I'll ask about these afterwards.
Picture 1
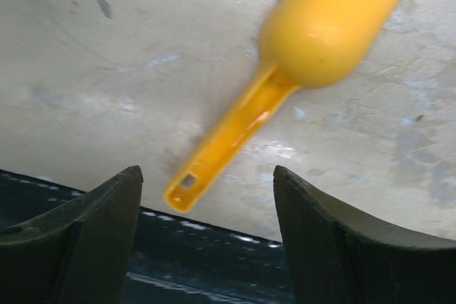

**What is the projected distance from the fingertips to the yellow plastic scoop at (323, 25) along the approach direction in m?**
Approximately 0.074m.

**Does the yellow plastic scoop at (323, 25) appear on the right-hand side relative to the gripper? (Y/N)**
Y.

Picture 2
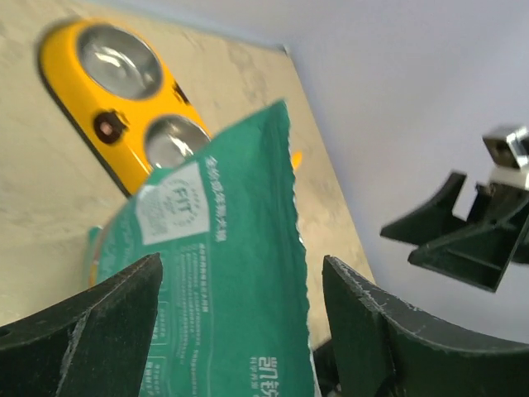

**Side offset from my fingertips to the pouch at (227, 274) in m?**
0.014m left.

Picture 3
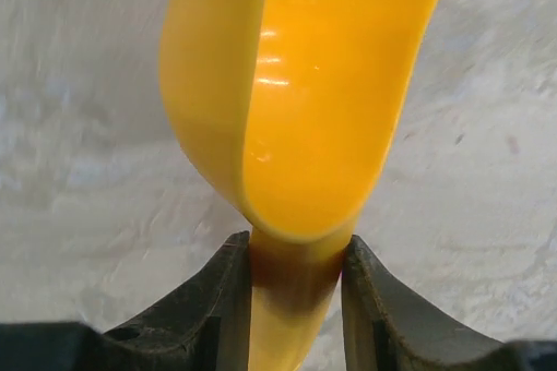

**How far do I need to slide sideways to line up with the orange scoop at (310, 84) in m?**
0.004m right.

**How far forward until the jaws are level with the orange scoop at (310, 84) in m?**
Approximately 0.029m.

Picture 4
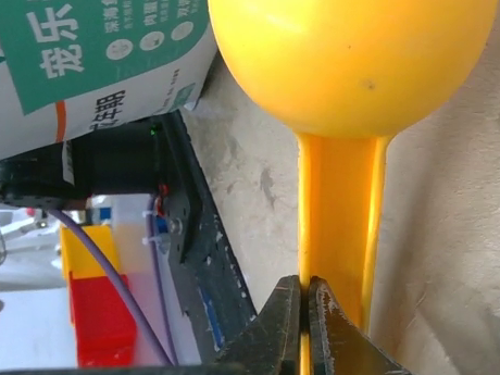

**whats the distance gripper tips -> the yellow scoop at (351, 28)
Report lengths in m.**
Approximately 0.088m.

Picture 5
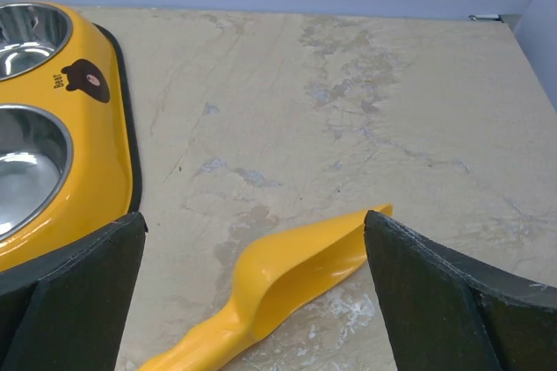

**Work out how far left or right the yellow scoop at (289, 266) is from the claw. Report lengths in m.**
0.021m right.

